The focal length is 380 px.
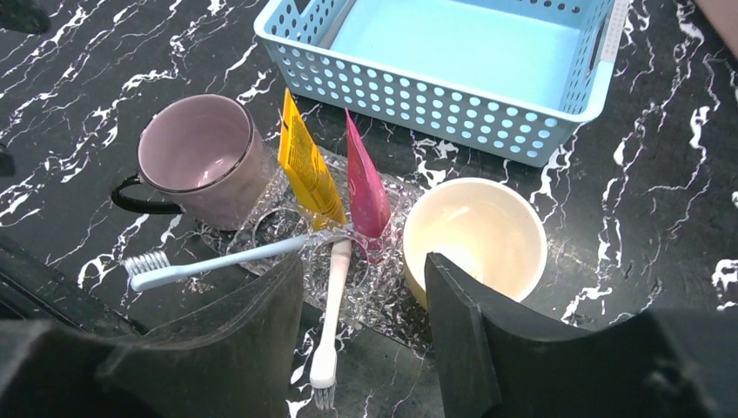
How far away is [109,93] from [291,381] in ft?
1.261

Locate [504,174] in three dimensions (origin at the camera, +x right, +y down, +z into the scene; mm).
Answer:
(125, -35, 348)

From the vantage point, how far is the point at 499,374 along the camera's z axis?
0.069 meters

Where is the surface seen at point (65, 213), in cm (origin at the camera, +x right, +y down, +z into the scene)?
(-30.0, 0.1, 36.8)

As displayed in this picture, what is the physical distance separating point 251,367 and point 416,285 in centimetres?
14.2

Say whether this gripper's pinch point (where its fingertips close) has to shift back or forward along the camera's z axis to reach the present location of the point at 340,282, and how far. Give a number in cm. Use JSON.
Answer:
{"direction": "forward", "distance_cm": 7.9}

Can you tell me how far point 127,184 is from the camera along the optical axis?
11.01 inches

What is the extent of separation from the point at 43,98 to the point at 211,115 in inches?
11.15

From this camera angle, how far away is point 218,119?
12.31 inches

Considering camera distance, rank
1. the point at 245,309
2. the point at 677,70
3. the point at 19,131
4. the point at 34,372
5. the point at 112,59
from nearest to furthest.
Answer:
the point at 34,372 < the point at 245,309 < the point at 677,70 < the point at 19,131 < the point at 112,59

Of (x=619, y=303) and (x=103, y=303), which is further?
(x=103, y=303)

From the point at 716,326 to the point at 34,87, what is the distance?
24.12 inches

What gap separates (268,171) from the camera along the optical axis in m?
0.315

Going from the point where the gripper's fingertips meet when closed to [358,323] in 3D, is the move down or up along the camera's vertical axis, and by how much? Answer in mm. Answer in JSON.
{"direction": "down", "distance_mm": 71}

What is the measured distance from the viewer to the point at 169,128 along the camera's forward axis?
301mm

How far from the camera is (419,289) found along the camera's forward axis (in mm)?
216

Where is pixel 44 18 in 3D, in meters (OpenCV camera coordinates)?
(-0.159, -0.095, 0.183)

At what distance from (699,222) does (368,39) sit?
0.365m

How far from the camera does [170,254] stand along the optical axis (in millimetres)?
341

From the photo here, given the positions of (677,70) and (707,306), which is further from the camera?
(677,70)

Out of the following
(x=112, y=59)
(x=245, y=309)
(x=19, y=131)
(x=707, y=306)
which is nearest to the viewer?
(x=245, y=309)

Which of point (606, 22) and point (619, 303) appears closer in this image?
point (619, 303)

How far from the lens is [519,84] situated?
387mm

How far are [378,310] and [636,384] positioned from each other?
27.5cm

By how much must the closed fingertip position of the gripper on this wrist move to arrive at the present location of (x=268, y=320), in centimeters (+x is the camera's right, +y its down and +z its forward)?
(-1.8, 1.0, -5.2)

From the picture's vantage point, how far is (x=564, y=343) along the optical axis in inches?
1.79

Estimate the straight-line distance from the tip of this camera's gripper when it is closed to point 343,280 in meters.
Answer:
0.087
